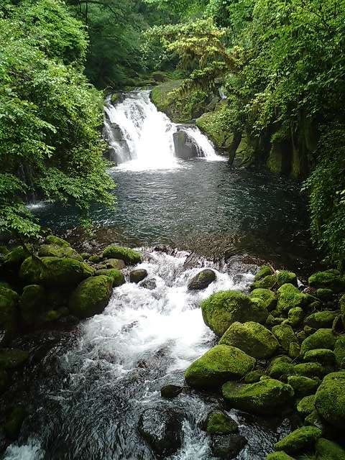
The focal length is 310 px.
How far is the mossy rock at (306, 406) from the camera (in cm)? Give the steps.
Endpoints: (305, 396), (305, 417)
Physical size ≈ 30.3 cm
Size in pixels = 417 − 396 = 21 px
Depth = focal length × physical size / size in pixels = 310 × 30.3 / 21 = 447.3 cm
